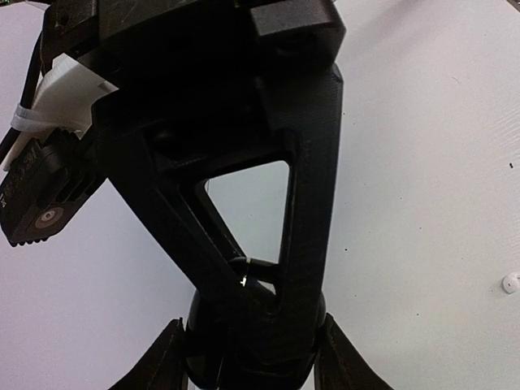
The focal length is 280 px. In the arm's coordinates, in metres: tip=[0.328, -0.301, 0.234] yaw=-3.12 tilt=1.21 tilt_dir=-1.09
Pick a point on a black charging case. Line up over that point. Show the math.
Black charging case: at (215, 341)
Going straight down, the gripper lands at: (251, 332)
Offset right in the image ≈ 0.001 m
Offset up in the image ≈ -0.004 m
Image right, in the arm's axes = (cos(yaw), sin(yaw)) = (cos(-3.12), sin(-3.12)) = (-1.000, -0.022)
Image up, in the arm's axes = (-sin(yaw), cos(yaw)) = (0.022, -1.000)
Move = offset right × image right + offset up × image up = 0.001 × (-1.000, -0.022) + (-0.004) × (0.022, -1.000) = (-0.001, 0.004) m
Target = tip + move = (0.328, -0.301) + (-0.001, 0.004) = (0.327, -0.297) m
Length of the move = √((-0.001)² + 0.004²) = 0.004 m
Lined up to begin with (within 0.02 m)? 0.004 < 0.02, so yes
